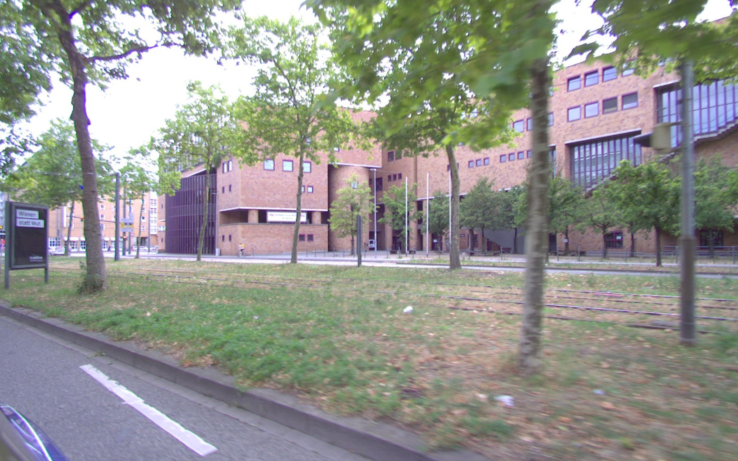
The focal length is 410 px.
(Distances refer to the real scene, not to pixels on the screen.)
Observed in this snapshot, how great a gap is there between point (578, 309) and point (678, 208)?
18.7 metres

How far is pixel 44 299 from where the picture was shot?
9.30 m

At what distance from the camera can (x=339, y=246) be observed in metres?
59.8

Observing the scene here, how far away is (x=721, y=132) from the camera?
3749 cm

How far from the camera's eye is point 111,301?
8591 mm

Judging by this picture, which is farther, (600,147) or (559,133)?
(600,147)

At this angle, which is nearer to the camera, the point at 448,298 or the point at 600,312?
the point at 600,312

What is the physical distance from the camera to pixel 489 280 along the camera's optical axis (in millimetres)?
13984

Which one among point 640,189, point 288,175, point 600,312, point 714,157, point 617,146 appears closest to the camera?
point 600,312

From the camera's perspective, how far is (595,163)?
45.1 metres

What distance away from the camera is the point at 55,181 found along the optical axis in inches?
1759

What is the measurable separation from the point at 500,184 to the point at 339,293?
45.6m

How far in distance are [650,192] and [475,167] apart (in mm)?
33778

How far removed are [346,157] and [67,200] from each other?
111ft

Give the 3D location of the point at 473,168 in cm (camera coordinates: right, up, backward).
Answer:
(1402, 807, -5558)

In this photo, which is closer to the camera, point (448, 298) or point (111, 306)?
point (111, 306)

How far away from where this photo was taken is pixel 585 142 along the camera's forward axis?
45756 millimetres

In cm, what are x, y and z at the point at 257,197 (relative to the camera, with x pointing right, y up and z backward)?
(-1478, 421, -5426)

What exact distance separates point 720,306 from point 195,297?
1091 cm

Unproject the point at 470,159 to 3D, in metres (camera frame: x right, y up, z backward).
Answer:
(13.76, 9.29, -55.90)

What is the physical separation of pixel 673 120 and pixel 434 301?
5.62 meters

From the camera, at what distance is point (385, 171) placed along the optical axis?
68.6 m

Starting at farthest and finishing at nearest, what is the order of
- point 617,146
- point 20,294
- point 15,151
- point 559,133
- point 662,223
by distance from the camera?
point 617,146, point 662,223, point 15,151, point 20,294, point 559,133
